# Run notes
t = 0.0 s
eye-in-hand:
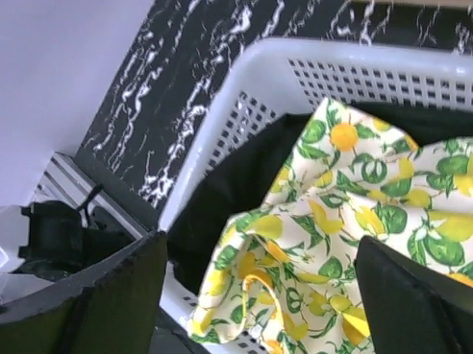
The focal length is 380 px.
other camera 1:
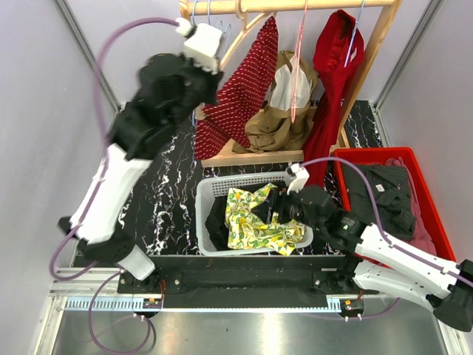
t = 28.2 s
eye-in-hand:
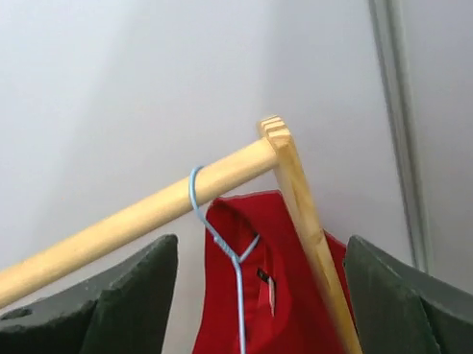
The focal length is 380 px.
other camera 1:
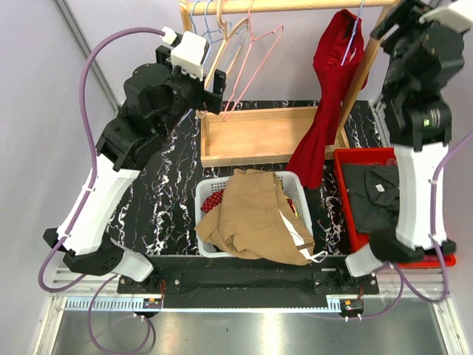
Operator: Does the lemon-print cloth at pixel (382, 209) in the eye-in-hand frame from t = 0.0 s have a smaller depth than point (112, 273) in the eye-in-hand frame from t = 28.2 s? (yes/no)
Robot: No
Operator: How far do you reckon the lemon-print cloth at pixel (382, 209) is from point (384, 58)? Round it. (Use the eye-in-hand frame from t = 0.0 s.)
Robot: 12 cm
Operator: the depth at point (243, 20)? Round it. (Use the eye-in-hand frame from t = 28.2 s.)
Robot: 50 cm
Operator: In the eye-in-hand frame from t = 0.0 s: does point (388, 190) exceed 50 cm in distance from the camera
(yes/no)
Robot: No
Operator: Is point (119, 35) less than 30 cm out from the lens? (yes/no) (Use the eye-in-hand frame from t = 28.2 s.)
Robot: No
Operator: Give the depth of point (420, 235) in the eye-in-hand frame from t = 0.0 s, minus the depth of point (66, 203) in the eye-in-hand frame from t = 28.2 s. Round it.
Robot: -34 cm
